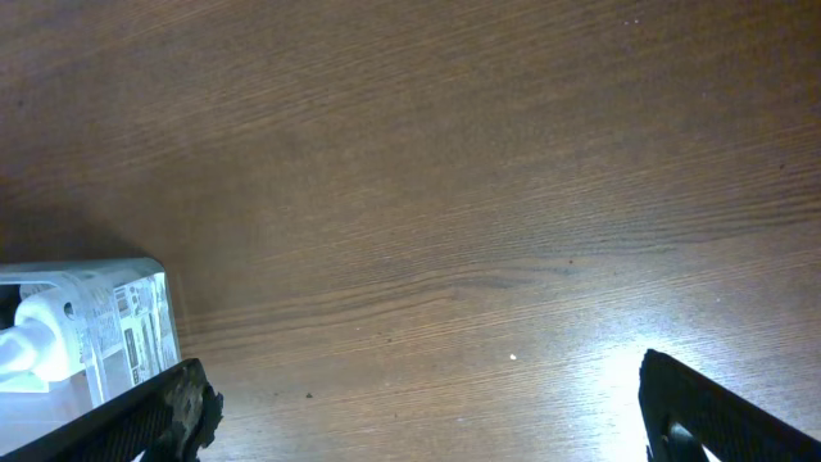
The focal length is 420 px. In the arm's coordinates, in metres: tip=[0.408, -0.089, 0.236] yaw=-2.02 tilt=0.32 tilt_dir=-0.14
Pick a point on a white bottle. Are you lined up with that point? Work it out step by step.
White bottle: at (41, 344)
Spot straight below the gripper: (439, 235)
Error right in the image ~ -0.255 m
Error up in the image ~ -0.062 m
Image right, in the arm's axes = (cos(yaw), sin(yaw)) = (cos(-2.02), sin(-2.02)) = (-0.434, -0.901)
Image up, in the arm's axes = (-sin(yaw), cos(yaw)) = (0.901, -0.434)
Move = error right * image right + error up * image up = -0.255 * (-0.434, -0.901) + (-0.062) * (0.901, -0.434) = (0.055, 0.257) m
Goal = tip + move = (0.408, -0.089) + (0.055, 0.257) = (0.463, 0.168) m
Length of the move = sqrt(0.055**2 + 0.257**2) = 0.263 m
Lined up (within 0.02 m)? 0.263 >= 0.02, so no
